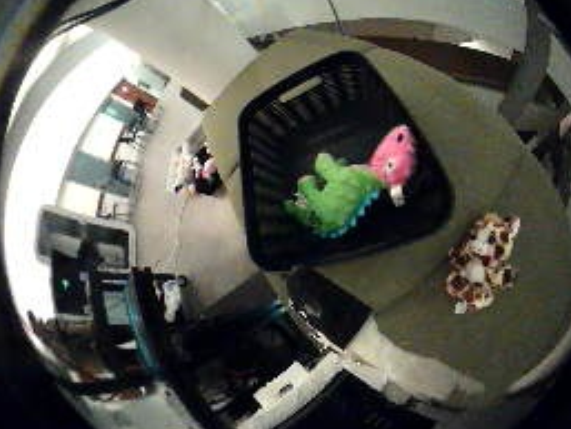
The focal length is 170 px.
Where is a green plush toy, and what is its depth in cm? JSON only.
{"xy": [329, 201], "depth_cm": 27.5}
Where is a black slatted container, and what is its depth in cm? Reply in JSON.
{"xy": [334, 107], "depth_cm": 40.9}
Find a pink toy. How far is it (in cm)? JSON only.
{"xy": [392, 163], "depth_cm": 20.1}
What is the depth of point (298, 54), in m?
0.564
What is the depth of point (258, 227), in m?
0.293
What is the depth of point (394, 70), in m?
0.370
